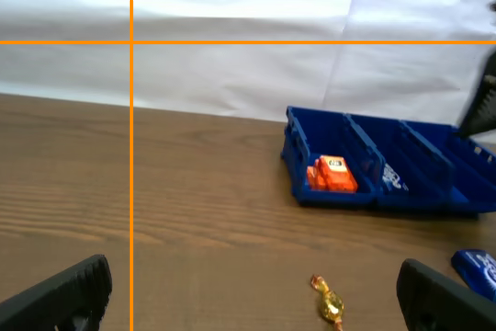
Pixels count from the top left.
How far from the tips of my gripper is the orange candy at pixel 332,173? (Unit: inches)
12.6
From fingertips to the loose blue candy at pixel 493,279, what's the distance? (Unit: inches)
13.0
